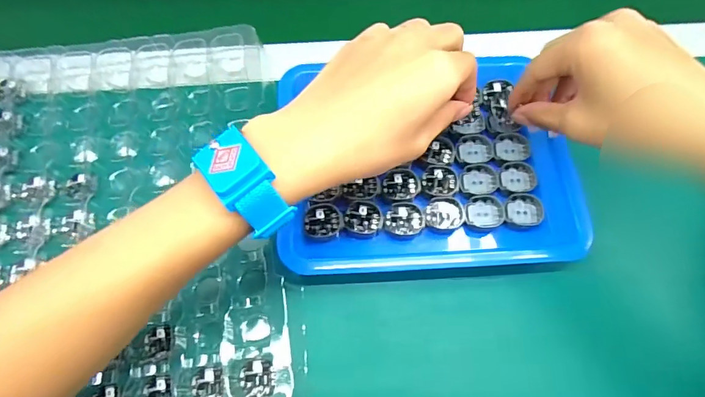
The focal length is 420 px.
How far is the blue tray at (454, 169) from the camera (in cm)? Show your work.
Edge pixels: (275, 234), (590, 213)
Actual span ≈ 24.3 cm
Apparent span = √((590 − 275)² + (234 − 213)²) = 316 px
Depth = focal length × actual span ÷ apparent span = 420 × 24.3 ÷ 316 = 32.3 cm
